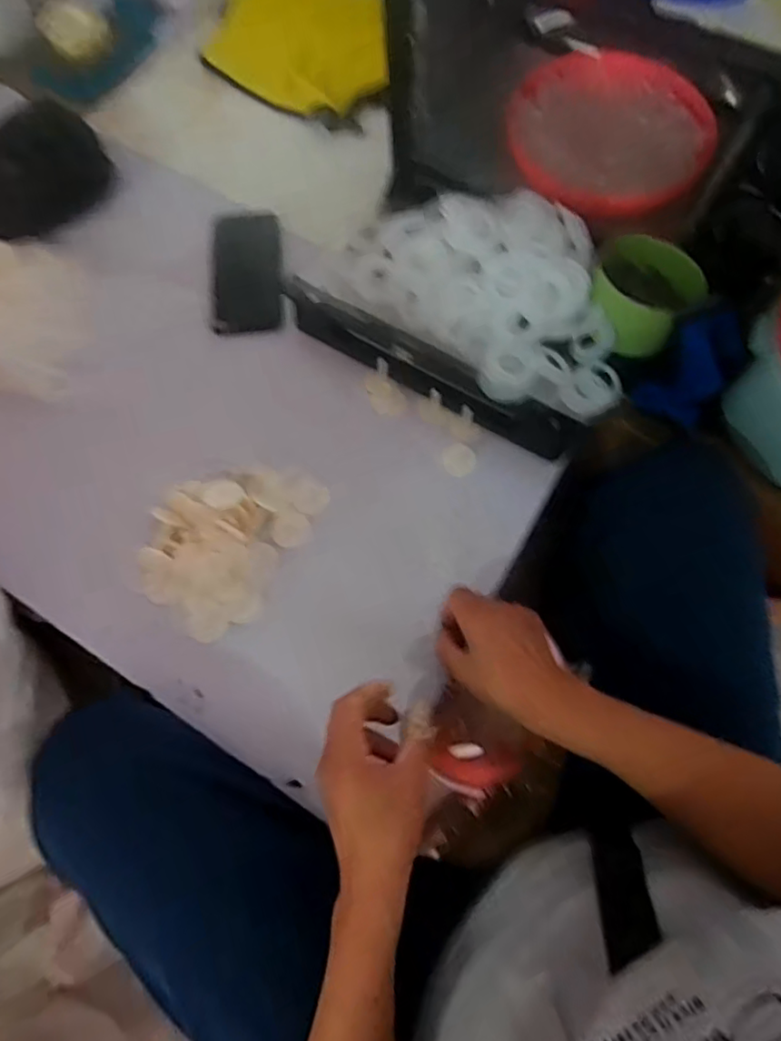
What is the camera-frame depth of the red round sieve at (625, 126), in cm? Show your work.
Opposite edges: (506, 137), (718, 137)
True size across the line of sight ≈ 24.2 cm
Size in pixels = 718 - 506 = 212 px
Focal length ≈ 590 px
Distance = focal length · true size / size in pixels = 590 · 24.2 / 212 = 67.3 cm
